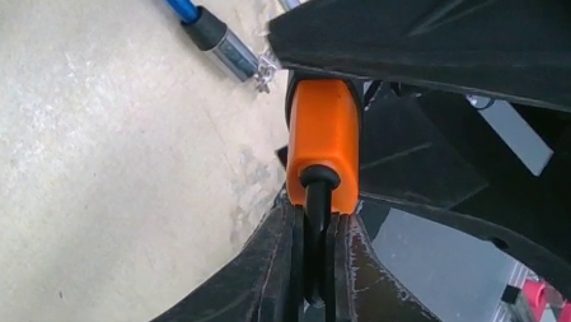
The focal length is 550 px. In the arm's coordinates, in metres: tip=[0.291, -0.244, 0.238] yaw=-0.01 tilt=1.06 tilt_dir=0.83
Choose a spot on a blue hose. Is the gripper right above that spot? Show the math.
Blue hose: pixel (187, 5)
Going straight down, the gripper lands at: (6, 135)
Gap right in the picture ≈ 0.102 m
Gap up in the picture ≈ 0.074 m
Picture right, in the arm's axes = (cos(yaw), sin(yaw)) = (cos(-0.01), sin(-0.01)) = (1.000, -0.010)
Picture up, in the arm's axes = (-sin(yaw), cos(yaw)) = (0.010, 1.000)
Move = gap right × picture right + gap up × picture up = 0.102 × (1.000, -0.010) + 0.074 × (0.010, 1.000) = (0.103, 0.073) m
Goal = tip + move = (0.291, -0.244) + (0.103, 0.073) = (0.394, -0.171) m
Distance to move = √(0.103² + 0.073²) = 0.126 m
Lined up (within 0.02 m)? 0.126 ≥ 0.02, so no
